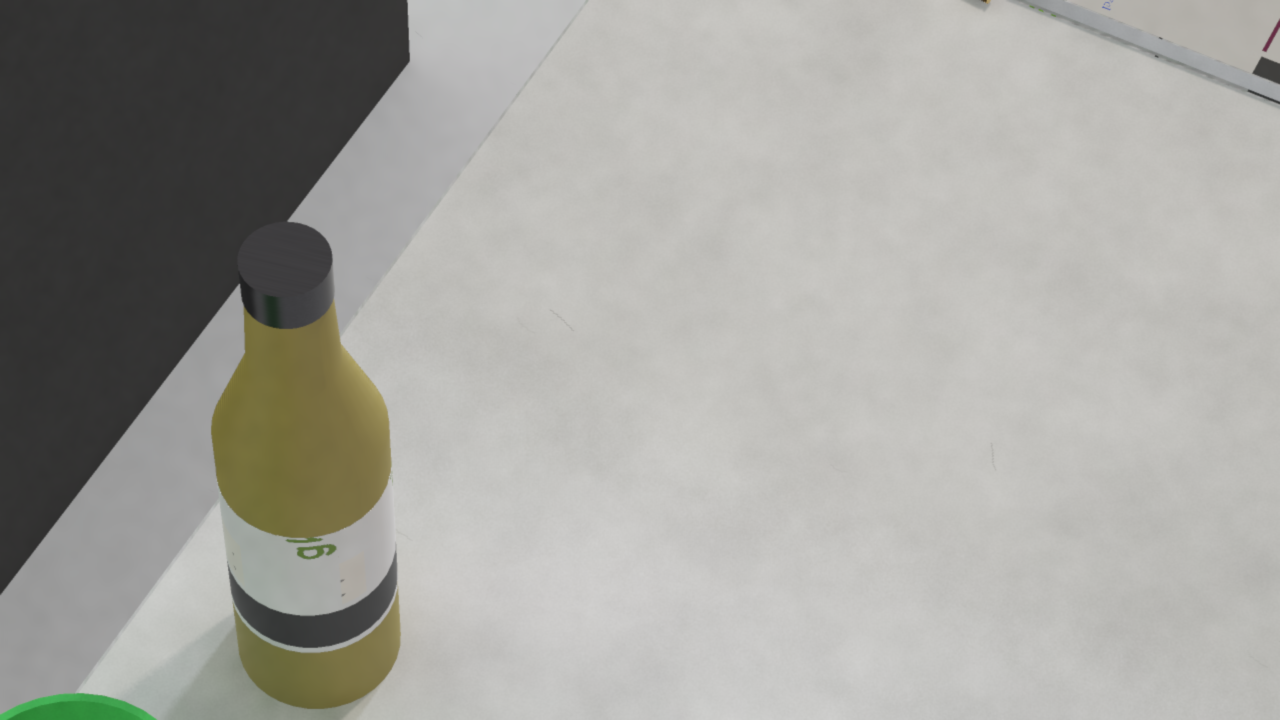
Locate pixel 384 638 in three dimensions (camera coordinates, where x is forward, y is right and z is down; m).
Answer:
(1.269, -0.092, 0.100)

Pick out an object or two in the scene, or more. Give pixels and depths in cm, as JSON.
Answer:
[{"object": "bottle", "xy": [305, 485], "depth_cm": 116.6}]

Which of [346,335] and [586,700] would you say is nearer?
[586,700]

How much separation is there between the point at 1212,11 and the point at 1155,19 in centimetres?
2.5

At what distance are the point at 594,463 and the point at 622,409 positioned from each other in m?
0.03

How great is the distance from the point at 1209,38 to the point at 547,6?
951mm

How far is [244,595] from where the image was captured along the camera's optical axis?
123.7 cm

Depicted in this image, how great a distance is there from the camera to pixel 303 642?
4.080 feet

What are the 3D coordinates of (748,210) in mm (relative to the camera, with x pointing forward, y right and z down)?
(1422, 44, -60)

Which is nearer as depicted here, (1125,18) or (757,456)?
(757,456)

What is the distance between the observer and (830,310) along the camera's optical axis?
1393mm

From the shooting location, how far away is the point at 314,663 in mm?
1256

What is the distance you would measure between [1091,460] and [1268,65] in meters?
0.21

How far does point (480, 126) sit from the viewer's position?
7.544ft

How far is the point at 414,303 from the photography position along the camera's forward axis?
1390 mm

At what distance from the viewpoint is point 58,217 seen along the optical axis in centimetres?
194.0

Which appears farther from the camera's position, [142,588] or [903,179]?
[142,588]

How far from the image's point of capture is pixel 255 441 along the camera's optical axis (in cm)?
116.0
